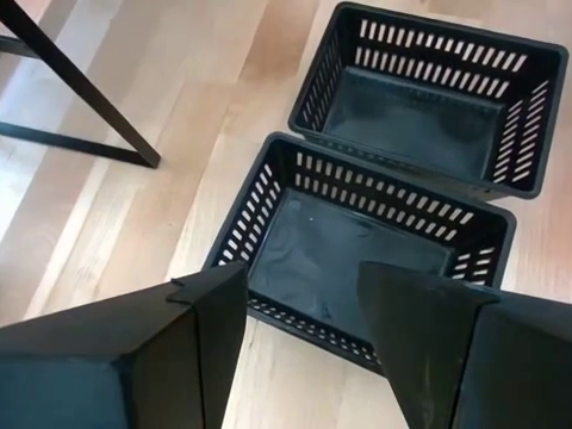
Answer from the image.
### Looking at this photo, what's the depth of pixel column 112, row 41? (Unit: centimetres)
36.4 centimetres.

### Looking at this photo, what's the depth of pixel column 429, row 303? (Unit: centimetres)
7.4 centimetres.

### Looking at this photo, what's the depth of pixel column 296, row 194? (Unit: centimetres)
30.3 centimetres.

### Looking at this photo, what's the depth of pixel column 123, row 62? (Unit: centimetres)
35.5 centimetres.

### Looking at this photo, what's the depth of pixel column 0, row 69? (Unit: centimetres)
36.3 centimetres.

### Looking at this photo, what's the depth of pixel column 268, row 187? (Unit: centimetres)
27.5 centimetres.

